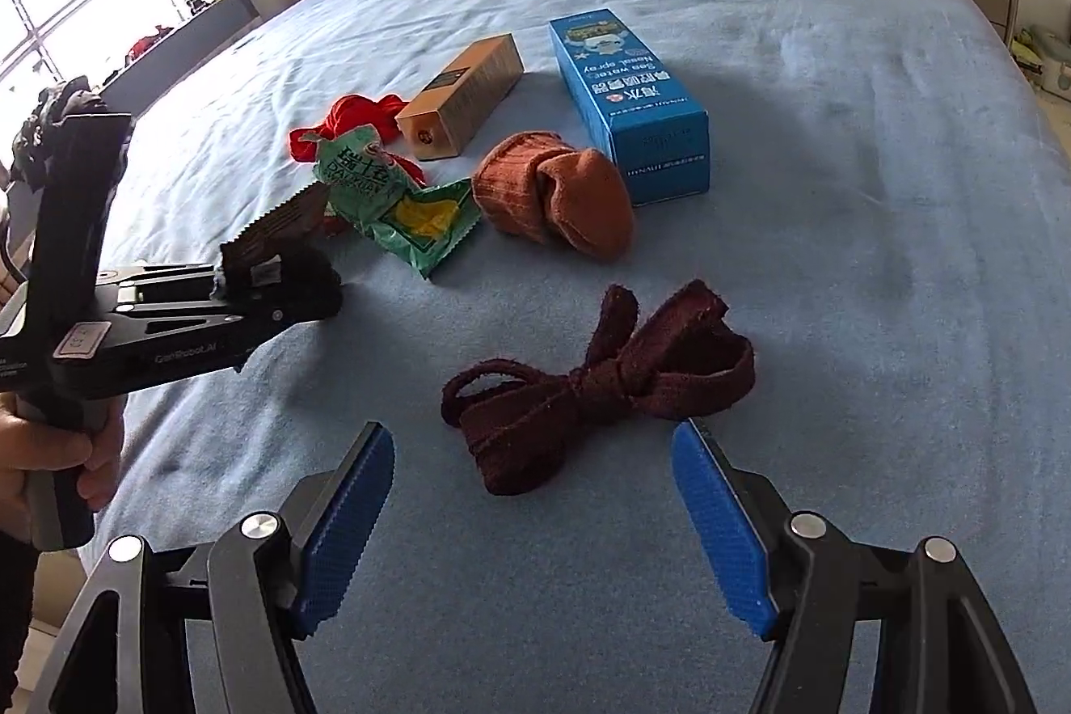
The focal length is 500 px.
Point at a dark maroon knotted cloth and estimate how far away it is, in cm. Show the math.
Location: (682, 365)
Edge pixels: (463, 433), (724, 323)
Apparent size = √((724 − 463)² + (433 − 323)²) = 283 px
Real size ≈ 9.2 cm
Distance = focal length × real size / apparent size = 500 × 9.2 / 283 = 16.3 cm
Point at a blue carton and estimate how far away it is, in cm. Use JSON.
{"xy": [637, 114], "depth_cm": 20.3}
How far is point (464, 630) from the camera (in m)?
0.129
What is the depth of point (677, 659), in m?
0.108
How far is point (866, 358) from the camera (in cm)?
15.1
